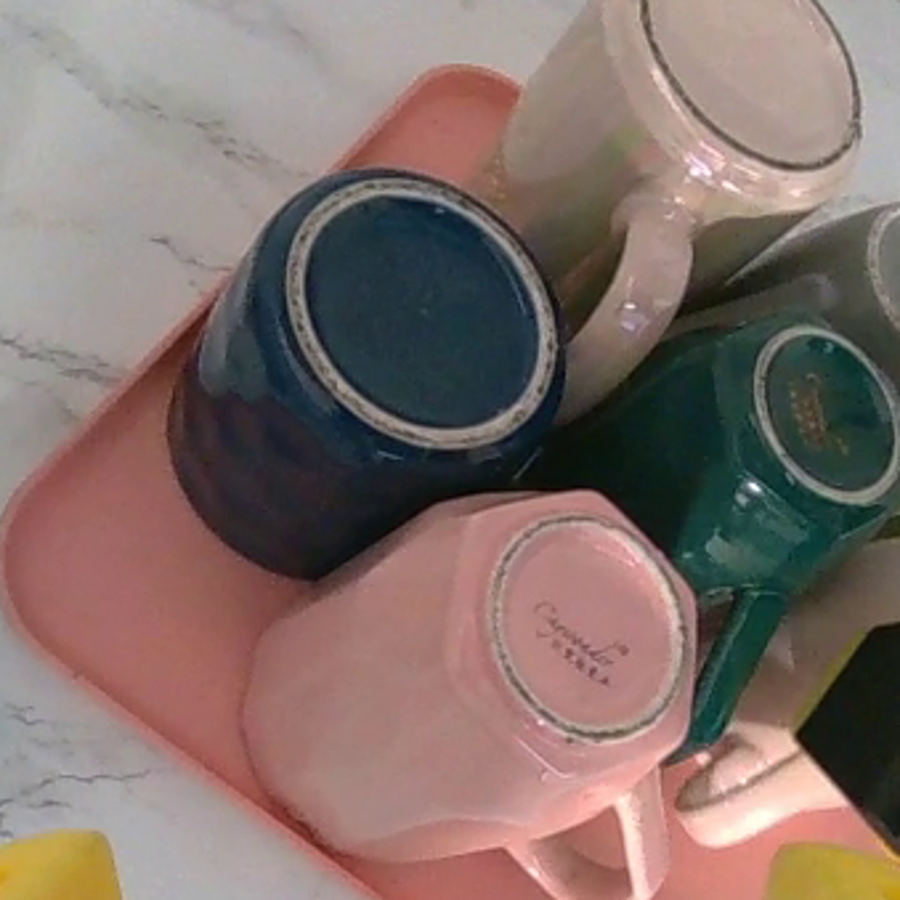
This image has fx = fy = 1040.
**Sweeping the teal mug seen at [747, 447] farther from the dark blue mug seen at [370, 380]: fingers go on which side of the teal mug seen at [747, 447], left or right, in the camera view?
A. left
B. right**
A

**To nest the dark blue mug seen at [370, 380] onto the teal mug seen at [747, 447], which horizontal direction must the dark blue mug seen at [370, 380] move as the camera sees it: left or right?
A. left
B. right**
B

